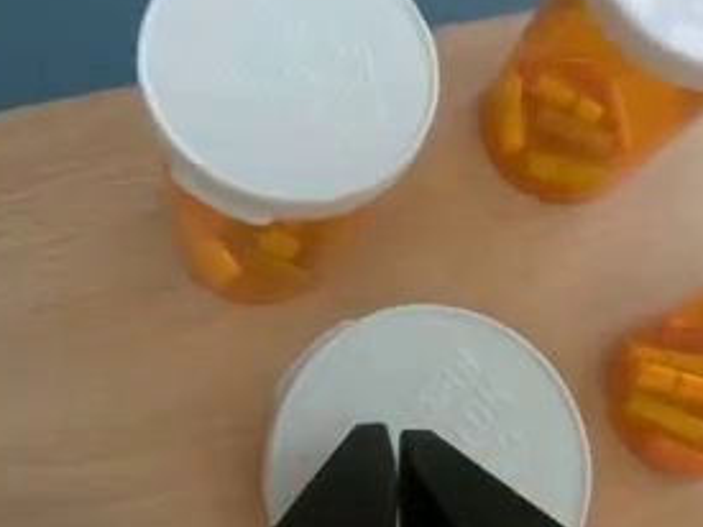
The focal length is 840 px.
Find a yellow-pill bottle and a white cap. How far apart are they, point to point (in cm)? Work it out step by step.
Yellow-pill bottle: pixel (678, 16), depth ≈ 13.7 cm
White cap: pixel (287, 52), depth ≈ 12.3 cm
Difference in the image plane ≈ 6.5 cm
Depth difference = 13.7 - 12.3 = 1.4 cm
Straight-line distance = √(difference in the image plane² + depth difference²) = √(6.5² + 1.4²) = 6.6 cm
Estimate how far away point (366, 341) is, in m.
0.12
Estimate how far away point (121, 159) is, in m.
0.18
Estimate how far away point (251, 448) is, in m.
0.17
